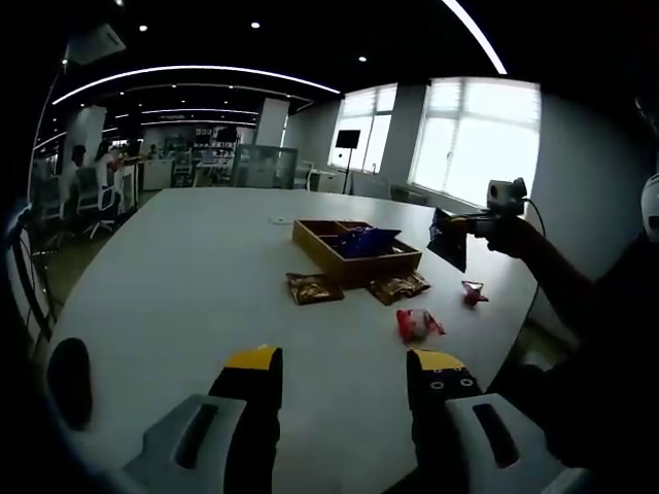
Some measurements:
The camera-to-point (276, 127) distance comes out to 184.1 in.
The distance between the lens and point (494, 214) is 13.0 in.
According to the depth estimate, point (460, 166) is 88.2 in from the camera.
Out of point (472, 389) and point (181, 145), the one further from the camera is point (181, 145).
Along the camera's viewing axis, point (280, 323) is 9.2 in out.
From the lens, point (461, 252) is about 13.2 in away.
